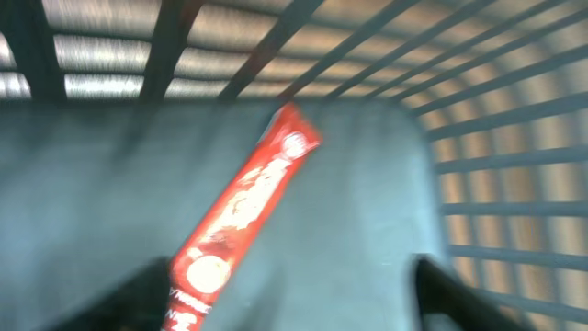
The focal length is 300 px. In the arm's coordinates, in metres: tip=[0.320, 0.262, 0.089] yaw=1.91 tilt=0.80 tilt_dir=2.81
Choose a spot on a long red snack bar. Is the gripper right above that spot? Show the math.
Long red snack bar: at (243, 207)
Where the gripper would land: (213, 245)
Offset right in the picture ≈ 0.017 m
Offset up in the picture ≈ 0.021 m
Picture right, in the arm's axes = (cos(yaw), sin(yaw)) = (cos(1.91), sin(1.91)) = (-0.333, 0.943)
Picture up, in the arm's axes = (-sin(yaw), cos(yaw)) = (-0.943, -0.333)
Move = offset right × picture right + offset up × picture up = 0.017 × (-0.333, 0.943) + 0.021 × (-0.943, -0.333) = (-0.025, 0.009) m
New position = tip + move = (0.320, 0.262) + (-0.025, 0.009) = (0.295, 0.271) m
Distance to move = √((-0.025)² + 0.009²) = 0.027 m
Lined up (within 0.02 m)? 0.027 ≥ 0.02, so no
